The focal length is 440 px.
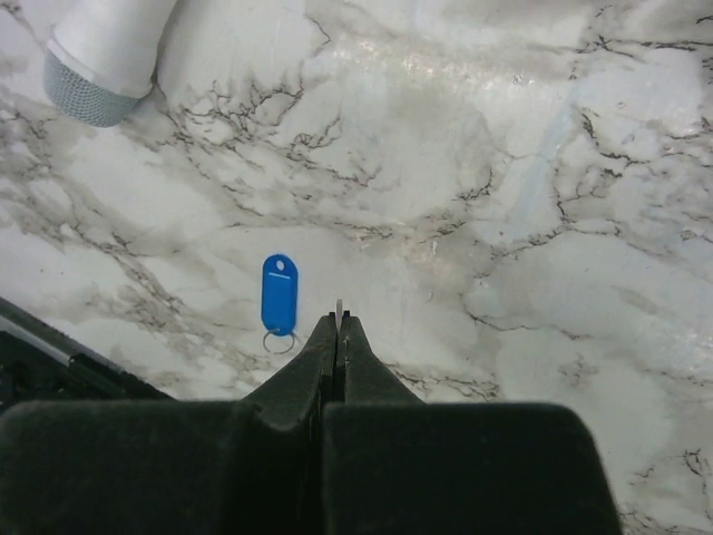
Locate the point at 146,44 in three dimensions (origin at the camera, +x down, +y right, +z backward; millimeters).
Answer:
(-114, -107, -218)

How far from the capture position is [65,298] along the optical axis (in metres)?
0.33

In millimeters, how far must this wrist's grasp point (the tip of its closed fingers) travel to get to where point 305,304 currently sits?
103

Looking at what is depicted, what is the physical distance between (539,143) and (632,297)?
0.08 m

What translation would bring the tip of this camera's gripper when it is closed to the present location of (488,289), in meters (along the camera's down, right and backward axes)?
(-0.011, 0.067, -0.058)

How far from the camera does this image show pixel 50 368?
0.35 meters

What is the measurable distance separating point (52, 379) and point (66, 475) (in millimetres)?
398

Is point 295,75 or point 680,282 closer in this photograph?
point 680,282

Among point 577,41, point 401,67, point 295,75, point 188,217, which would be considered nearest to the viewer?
point 577,41

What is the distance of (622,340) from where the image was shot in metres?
0.19

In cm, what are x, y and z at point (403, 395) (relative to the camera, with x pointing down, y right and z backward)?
(2.4, 0.8, -8.4)

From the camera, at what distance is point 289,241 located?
0.24 meters

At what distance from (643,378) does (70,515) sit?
0.718 ft

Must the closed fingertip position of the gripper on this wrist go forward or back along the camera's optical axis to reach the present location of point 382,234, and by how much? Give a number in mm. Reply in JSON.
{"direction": "forward", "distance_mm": 71}

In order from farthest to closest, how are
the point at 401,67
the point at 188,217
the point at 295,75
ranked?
the point at 188,217 → the point at 295,75 → the point at 401,67

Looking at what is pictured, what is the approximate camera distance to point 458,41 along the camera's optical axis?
0.606ft

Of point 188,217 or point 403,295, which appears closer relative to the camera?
point 403,295

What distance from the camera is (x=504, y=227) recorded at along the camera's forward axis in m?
0.20

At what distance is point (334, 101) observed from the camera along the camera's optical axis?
0.696 feet

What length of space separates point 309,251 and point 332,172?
0.148 feet

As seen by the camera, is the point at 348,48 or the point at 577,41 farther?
the point at 348,48

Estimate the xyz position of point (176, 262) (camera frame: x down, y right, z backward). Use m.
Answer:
(-0.005, -0.117, -0.279)

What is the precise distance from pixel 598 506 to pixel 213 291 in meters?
0.27

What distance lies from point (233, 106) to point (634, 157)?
19.2 centimetres

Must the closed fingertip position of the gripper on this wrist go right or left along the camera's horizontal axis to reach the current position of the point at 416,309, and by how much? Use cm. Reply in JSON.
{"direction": "right", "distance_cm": 3.5}

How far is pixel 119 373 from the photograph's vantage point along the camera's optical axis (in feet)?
1.09

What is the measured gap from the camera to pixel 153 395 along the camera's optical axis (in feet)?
1.06
